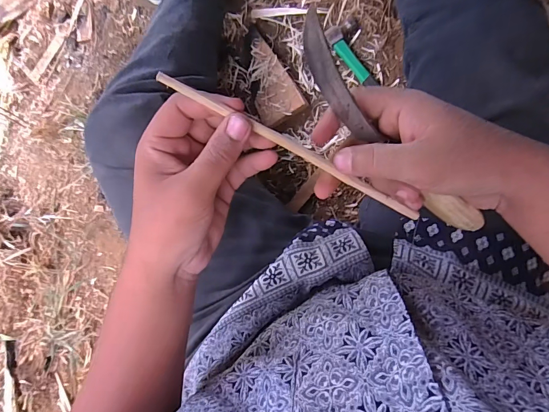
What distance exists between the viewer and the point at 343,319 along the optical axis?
271 millimetres

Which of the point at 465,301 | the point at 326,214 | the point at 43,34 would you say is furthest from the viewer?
the point at 43,34

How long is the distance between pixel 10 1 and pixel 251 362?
143.5cm

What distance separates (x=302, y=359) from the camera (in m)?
0.269

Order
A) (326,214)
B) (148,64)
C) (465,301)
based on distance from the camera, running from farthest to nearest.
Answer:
(326,214)
(148,64)
(465,301)

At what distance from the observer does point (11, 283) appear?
0.765 metres

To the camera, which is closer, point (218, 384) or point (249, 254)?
point (218, 384)

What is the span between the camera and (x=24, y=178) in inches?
37.88

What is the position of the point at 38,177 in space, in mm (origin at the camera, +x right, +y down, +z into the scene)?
(-605, -74, 922)

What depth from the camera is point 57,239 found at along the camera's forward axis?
2.615ft

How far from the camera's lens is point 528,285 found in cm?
34.7

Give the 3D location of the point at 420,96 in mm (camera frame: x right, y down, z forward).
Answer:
(103, -77, 252)

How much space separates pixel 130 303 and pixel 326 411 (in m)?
0.150

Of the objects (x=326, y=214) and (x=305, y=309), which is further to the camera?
(x=326, y=214)

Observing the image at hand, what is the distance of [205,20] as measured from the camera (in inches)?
23.83

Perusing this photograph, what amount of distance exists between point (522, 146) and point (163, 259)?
0.248m

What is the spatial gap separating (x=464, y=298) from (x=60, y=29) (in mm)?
1319

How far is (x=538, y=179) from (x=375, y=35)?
52.3cm

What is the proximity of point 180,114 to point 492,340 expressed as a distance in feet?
0.900

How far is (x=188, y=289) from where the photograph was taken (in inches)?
10.94

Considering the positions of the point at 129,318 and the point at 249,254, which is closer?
the point at 129,318

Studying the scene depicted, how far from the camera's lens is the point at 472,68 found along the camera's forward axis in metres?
0.410

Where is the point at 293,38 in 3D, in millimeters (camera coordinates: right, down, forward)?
(37, -321, 690)
